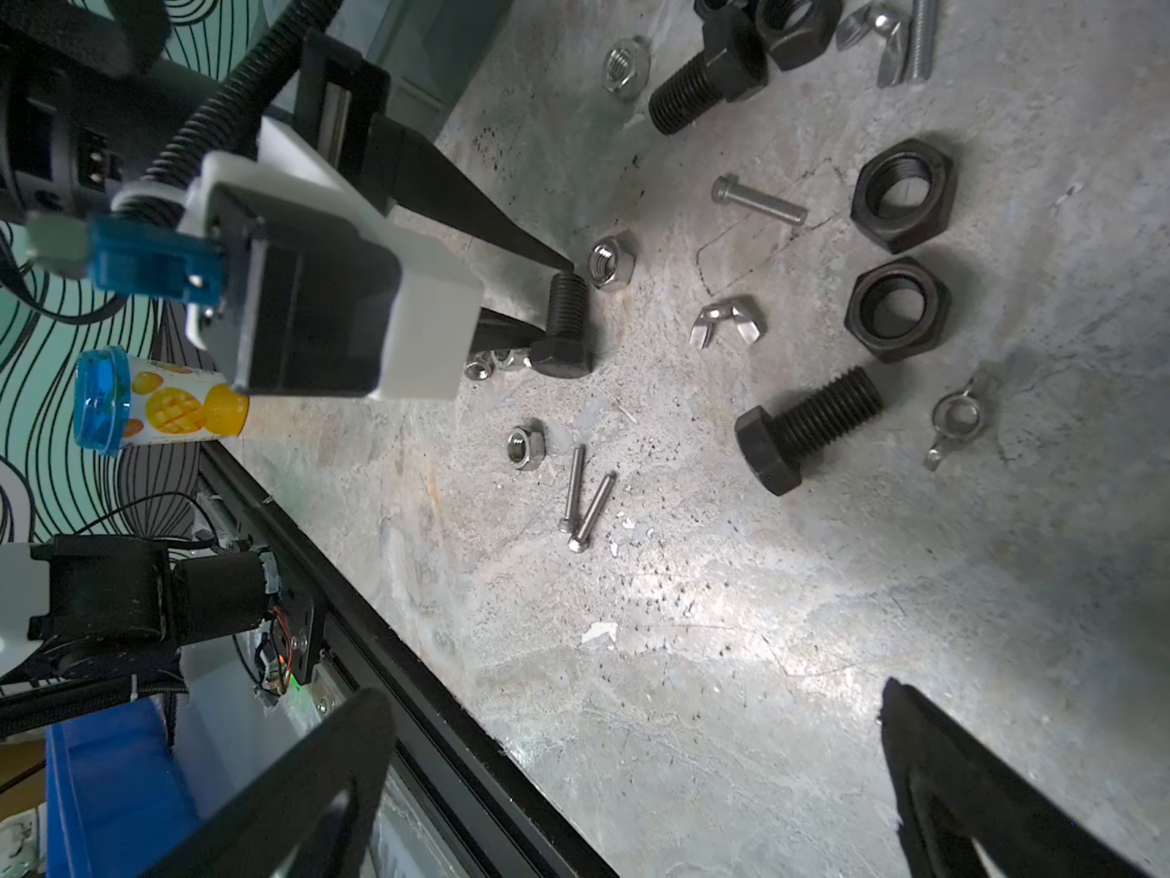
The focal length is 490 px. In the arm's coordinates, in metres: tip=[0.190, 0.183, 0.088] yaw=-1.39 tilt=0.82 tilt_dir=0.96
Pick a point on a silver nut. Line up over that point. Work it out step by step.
Silver nut: pixel (608, 260)
Going straight down, the gripper lands at: (782, 618)
Gap right in the picture ≈ -0.070 m
Gap up in the picture ≈ 0.130 m
Picture right, in the arm's axes = (cos(yaw), sin(yaw)) = (cos(-1.39), sin(-1.39)) = (0.180, -0.984)
Picture up, in the arm's axes = (-sin(yaw), cos(yaw)) = (0.984, 0.180)
Move = gap right * picture right + gap up * picture up = -0.070 * (0.180, -0.984) + 0.130 * (0.984, 0.180) = (0.115, 0.092) m
Goal = tip + move = (0.190, 0.183) + (0.115, 0.092) = (0.305, 0.275) m
Distance to move = sqrt(0.115^2 + 0.092^2) = 0.147 m
Already lined up (within 0.02 m)? 0.147 >= 0.02, so no
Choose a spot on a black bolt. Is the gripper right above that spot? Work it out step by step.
Black bolt: pixel (779, 440)
Going straight down, the gripper lands at: (782, 618)
Gap right in the picture ≈ 0.007 m
Gap up in the picture ≈ 0.054 m
Picture right, in the arm's axes = (cos(yaw), sin(yaw)) = (cos(-1.39), sin(-1.39)) = (0.180, -0.984)
Picture up, in the arm's axes = (-sin(yaw), cos(yaw)) = (0.984, 0.180)
Move = gap right * picture right + gap up * picture up = 0.007 * (0.180, -0.984) + 0.054 * (0.984, 0.180) = (0.054, 0.003) m
Goal = tip + move = (0.190, 0.183) + (0.054, 0.003) = (0.244, 0.186) m
Distance to move = sqrt(0.054^2 + 0.003^2) = 0.054 m
Lined up (within 0.02 m)? 0.054 >= 0.02, so no
